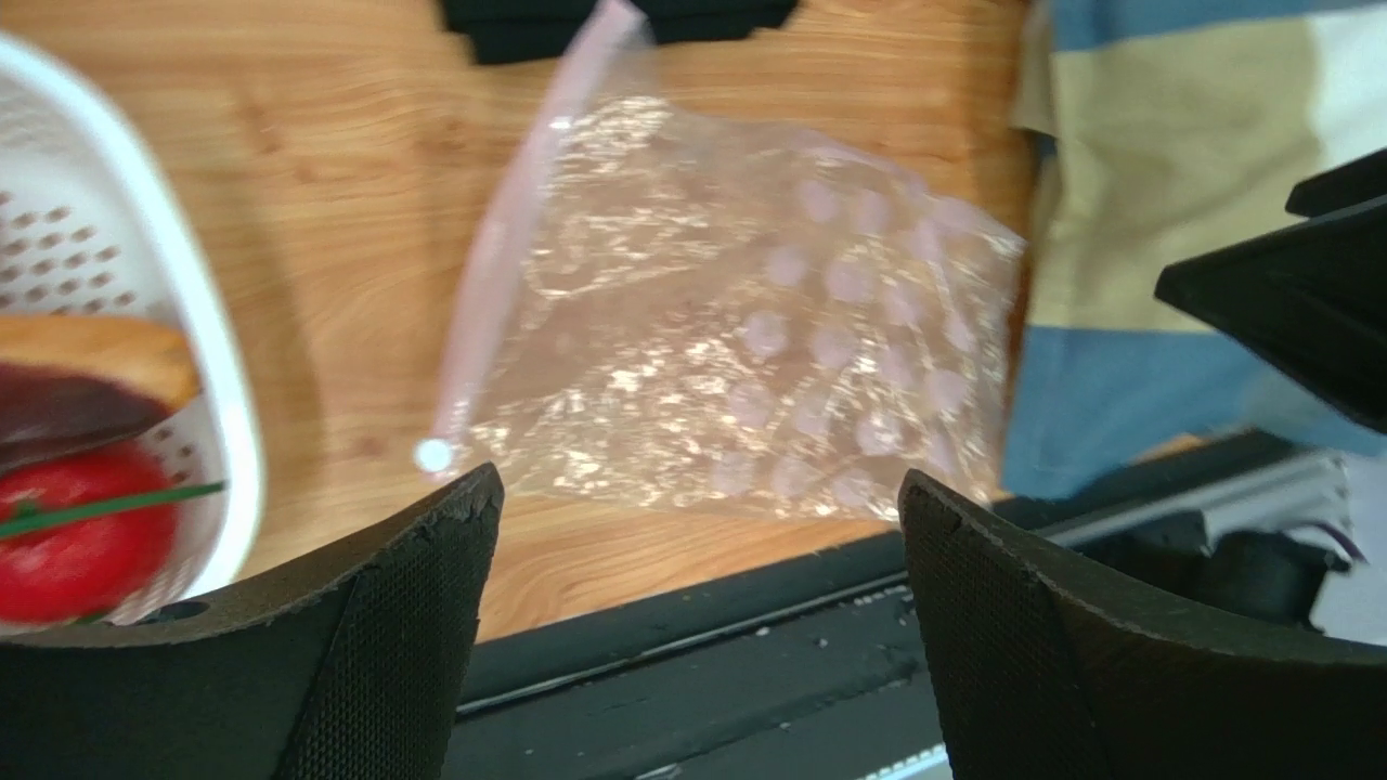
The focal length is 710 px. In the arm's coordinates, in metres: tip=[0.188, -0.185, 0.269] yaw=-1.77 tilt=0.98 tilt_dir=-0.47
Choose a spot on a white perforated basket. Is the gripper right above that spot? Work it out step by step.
White perforated basket: at (99, 245)
Where the gripper would land: (533, 454)
Gap right in the picture ~ -0.198 m
Gap up in the picture ~ 0.096 m
Picture right, in the arm's axes = (cos(yaw), sin(yaw)) = (cos(-1.77), sin(-1.77)) = (-0.198, -0.980)
Picture up, in the arm's axes = (-sin(yaw), cos(yaw)) = (0.980, -0.198)
Move = gap right * picture right + gap up * picture up = -0.198 * (-0.198, -0.980) + 0.096 * (0.980, -0.198) = (0.133, 0.175) m
New position = tip + move = (0.188, -0.185) + (0.133, 0.175) = (0.321, -0.010) m
Distance to move = sqrt(0.133**2 + 0.175**2) = 0.220 m
Lined up (within 0.02 m)? 0.220 >= 0.02, so no
